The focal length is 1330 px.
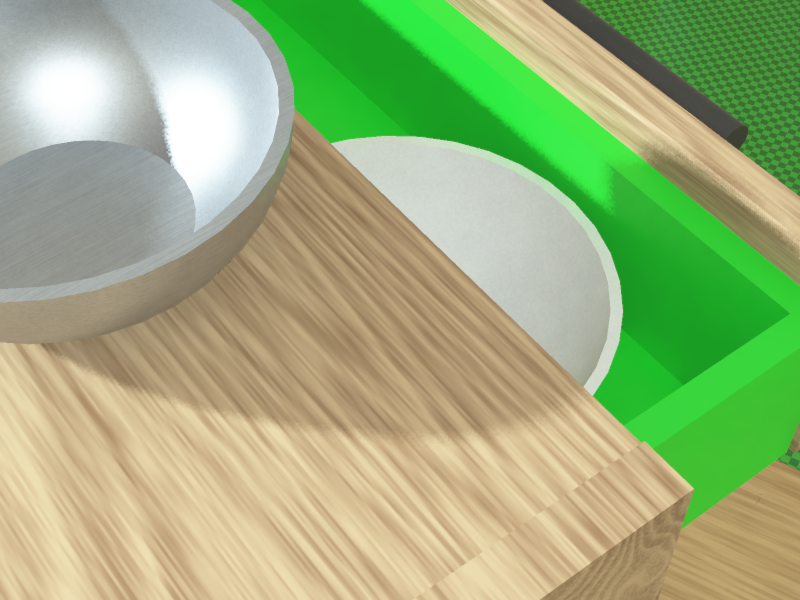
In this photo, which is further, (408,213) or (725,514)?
(725,514)

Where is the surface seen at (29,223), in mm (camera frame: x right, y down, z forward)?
(-77, -16, 277)

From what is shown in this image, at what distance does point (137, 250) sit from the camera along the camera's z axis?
27.3 centimetres

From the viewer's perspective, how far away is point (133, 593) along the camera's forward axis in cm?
22.7

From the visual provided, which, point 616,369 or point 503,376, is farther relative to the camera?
point 616,369

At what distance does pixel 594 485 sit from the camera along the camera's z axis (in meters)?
0.241

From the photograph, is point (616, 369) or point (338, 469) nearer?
point (338, 469)

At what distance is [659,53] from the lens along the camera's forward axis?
1.987 meters

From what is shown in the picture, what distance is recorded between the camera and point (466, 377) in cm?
25.7

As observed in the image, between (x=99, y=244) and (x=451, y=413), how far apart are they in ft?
0.268

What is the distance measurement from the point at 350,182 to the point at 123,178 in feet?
0.160

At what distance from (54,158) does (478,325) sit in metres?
0.101

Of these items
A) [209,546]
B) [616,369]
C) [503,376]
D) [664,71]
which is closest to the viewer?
[209,546]

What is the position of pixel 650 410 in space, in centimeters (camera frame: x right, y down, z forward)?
(5.4, 2.4, 28.5)

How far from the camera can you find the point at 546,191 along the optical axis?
35.2 centimetres

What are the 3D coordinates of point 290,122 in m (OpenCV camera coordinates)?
(-0.021, -0.034, 0.252)

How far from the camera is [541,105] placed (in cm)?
34.7

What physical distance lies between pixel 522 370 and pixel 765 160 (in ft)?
5.468

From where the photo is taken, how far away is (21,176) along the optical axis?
11.27 inches

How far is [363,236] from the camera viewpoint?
0.922ft

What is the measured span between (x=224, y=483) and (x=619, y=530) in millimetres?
71

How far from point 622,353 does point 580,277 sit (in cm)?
2.9

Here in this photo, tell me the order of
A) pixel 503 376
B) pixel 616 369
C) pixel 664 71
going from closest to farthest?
pixel 503 376
pixel 616 369
pixel 664 71
